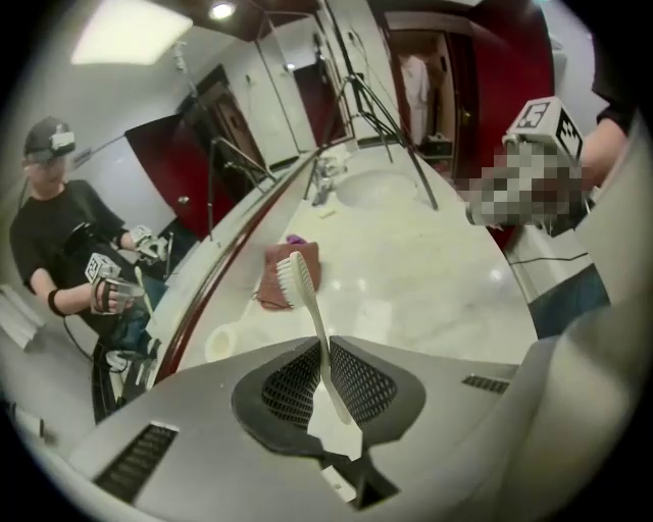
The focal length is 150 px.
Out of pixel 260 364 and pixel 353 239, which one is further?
pixel 353 239

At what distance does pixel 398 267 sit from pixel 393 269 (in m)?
0.012

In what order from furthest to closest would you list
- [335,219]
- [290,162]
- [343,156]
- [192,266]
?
[290,162] > [343,156] > [192,266] > [335,219]

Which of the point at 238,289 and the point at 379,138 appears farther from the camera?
the point at 379,138

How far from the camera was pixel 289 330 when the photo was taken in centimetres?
28.0

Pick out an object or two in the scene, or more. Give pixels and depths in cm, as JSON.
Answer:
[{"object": "white toothbrush", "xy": [305, 295], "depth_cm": 10.3}, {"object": "brown cloth", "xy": [266, 286], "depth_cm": 34.0}]

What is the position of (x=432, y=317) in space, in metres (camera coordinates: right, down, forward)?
(0.184, 0.099, 0.217)

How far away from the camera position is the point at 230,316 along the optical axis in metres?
0.295

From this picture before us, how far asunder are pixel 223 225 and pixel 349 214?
29.97 inches

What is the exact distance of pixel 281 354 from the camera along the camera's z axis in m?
0.074

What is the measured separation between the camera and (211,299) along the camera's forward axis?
0.257 meters

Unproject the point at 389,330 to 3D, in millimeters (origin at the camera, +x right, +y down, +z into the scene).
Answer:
(110, 120, 228)

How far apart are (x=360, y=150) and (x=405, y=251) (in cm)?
116.6

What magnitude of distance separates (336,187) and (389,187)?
0.267 meters

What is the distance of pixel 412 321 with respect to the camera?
0.224m

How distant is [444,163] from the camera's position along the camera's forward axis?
1.727 meters

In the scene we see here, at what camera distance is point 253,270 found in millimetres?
374

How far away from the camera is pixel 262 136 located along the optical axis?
1.088 meters
